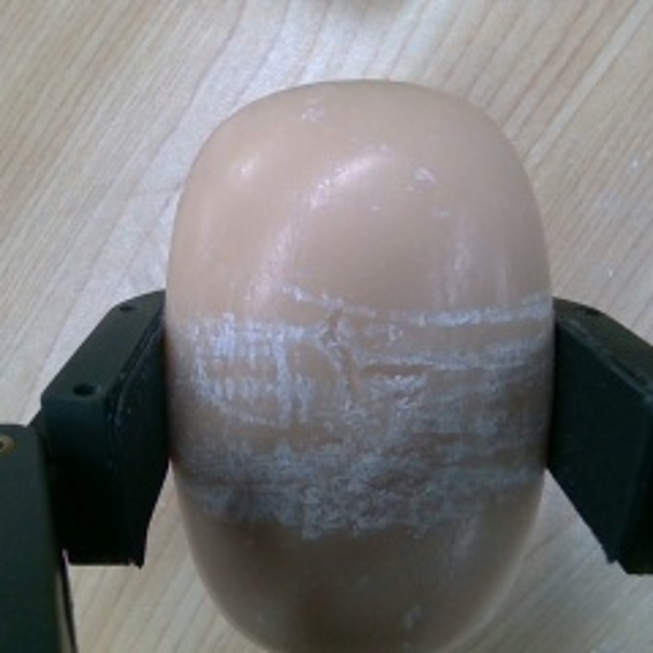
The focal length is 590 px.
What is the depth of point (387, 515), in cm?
7.1
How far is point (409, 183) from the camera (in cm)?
6.6
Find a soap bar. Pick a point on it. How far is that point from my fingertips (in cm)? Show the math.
Where the fingertips would meet: at (344, 337), depth ≈ 11.2 cm
Soap bar: at (357, 319), depth ≈ 6.5 cm
Ahead = object depth - fingertip depth = 6.5 - 11.2 = -4.7 cm
Right of the fingertips ≈ -0.3 cm
Down from the fingertips ≈ -0.3 cm
Straight-line distance = sqrt(ahead^2 + right^2 + down^2) = sqrt((-4.7)^2 + (-0.3)^2 + (-0.3)^2) = 4.7 cm
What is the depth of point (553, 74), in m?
0.132
